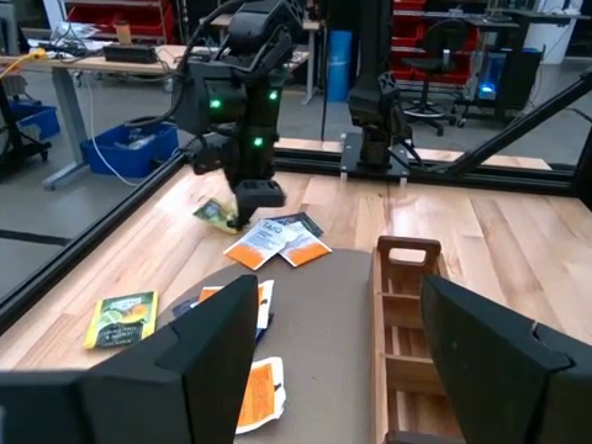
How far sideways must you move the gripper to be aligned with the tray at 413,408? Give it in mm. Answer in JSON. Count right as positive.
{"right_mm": 82}
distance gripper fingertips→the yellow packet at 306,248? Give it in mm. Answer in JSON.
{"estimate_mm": 419}
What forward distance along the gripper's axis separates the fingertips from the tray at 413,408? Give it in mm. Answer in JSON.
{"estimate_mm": 169}
